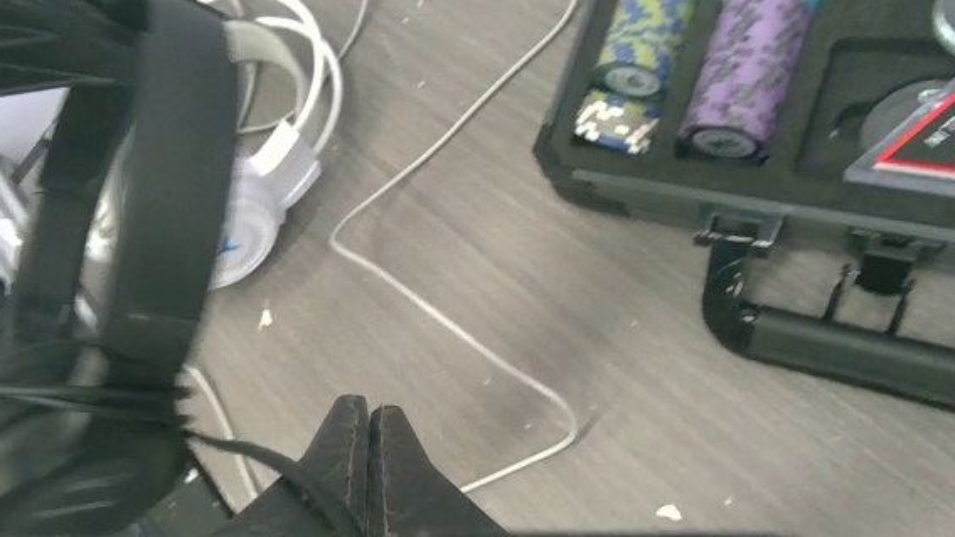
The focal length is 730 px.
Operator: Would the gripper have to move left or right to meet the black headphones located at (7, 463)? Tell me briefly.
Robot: From the hand's current position, the black headphones located at (7, 463) is to the left.
